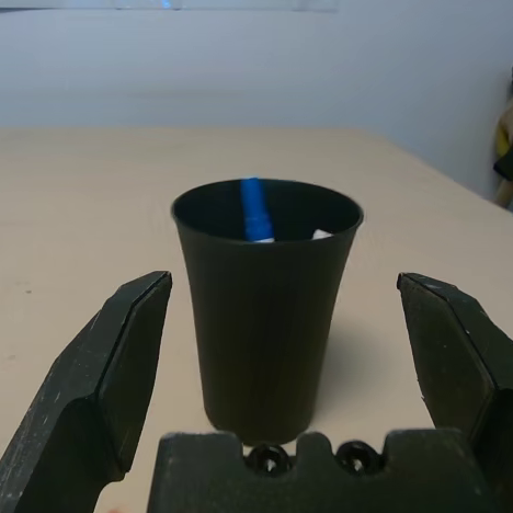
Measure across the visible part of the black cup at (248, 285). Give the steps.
Real size ≈ 12.8 cm
Edge pixels: (213, 424), (276, 180)
Size in the image = √((276 - 213)² + (424 - 180)²) = 252 px
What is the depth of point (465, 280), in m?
0.365
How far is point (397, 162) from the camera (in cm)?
73.7
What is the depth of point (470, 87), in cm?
138.1
